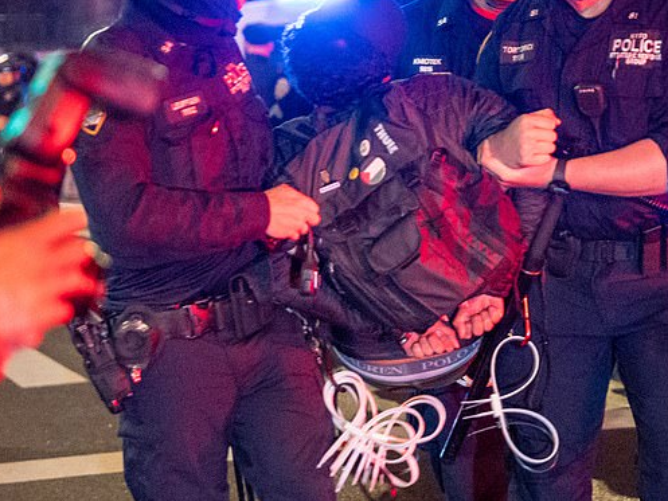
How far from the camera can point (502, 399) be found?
405cm

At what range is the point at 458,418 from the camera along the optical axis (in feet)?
13.9

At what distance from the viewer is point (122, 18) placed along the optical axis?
3.77 meters

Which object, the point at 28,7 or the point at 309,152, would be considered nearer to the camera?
the point at 309,152

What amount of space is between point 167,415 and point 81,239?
1686 mm

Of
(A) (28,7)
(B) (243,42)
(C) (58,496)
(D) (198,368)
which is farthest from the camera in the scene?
(A) (28,7)

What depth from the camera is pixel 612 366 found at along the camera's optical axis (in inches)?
160

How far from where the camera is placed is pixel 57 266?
180 centimetres

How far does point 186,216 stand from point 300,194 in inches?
12.7

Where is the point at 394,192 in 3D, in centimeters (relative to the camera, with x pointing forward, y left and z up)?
(380, -15, 14)

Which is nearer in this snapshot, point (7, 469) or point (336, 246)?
point (336, 246)

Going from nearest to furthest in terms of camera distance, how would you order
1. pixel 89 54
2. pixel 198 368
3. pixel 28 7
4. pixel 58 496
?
pixel 89 54 < pixel 198 368 < pixel 58 496 < pixel 28 7

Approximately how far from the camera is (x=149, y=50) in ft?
12.0

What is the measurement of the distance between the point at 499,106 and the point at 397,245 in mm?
468

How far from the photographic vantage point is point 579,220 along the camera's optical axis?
13.1ft

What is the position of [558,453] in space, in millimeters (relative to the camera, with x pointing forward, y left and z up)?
(4000, -567, -512)

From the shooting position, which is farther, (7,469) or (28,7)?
(28,7)

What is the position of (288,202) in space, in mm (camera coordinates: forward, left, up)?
(3679, 106, 113)

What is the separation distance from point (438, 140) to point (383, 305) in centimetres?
42

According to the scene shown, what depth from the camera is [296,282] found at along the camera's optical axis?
376 cm

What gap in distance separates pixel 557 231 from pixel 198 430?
1.11 m

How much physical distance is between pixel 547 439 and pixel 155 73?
2.29 m

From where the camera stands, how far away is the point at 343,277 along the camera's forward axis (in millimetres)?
3812
